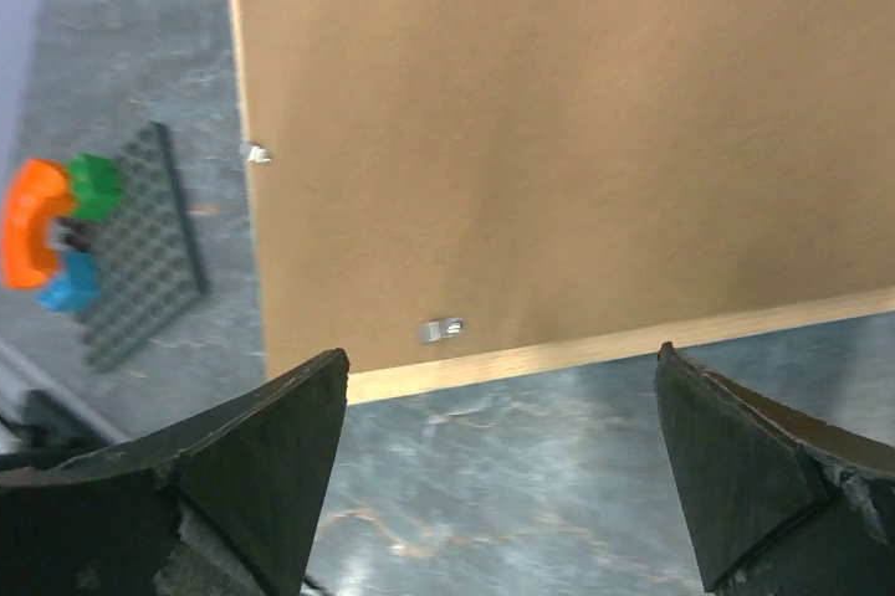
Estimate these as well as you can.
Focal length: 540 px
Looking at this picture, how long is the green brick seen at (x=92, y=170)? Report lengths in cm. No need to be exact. 4 cm
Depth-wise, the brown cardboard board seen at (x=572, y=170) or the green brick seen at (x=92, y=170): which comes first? The brown cardboard board
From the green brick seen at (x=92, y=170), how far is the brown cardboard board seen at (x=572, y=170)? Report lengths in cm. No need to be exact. 34 cm
